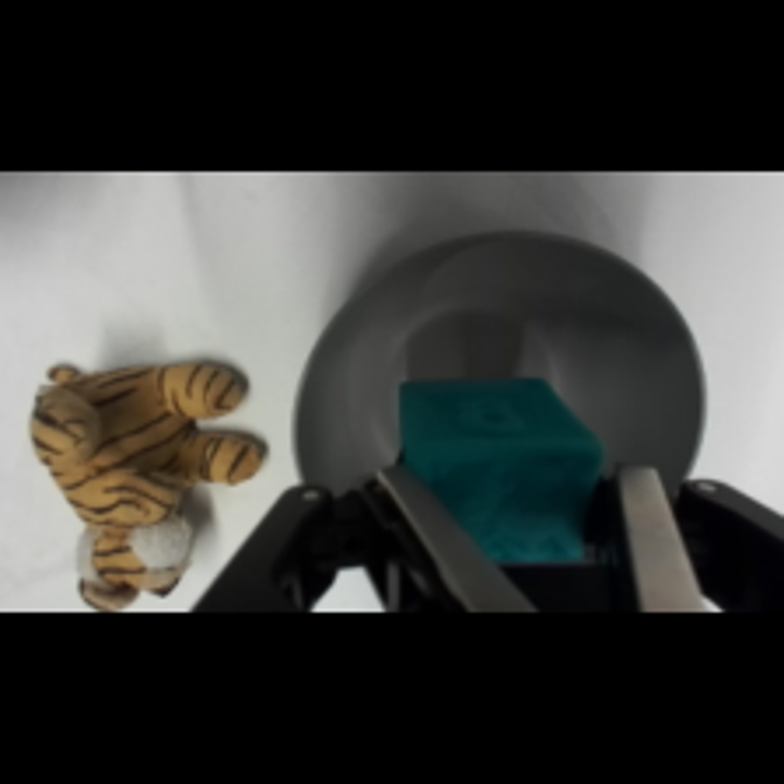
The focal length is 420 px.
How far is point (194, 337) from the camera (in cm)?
22.9
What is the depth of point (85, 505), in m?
0.20
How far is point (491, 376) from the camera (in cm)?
22.9
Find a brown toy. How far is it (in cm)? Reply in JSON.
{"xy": [124, 446], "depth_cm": 20.6}
